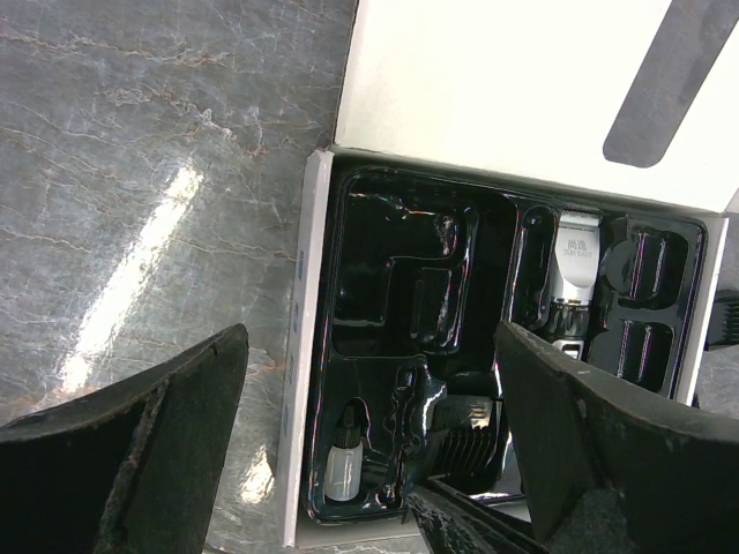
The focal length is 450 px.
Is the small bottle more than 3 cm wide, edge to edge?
No.
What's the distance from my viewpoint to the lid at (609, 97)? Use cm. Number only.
22.9
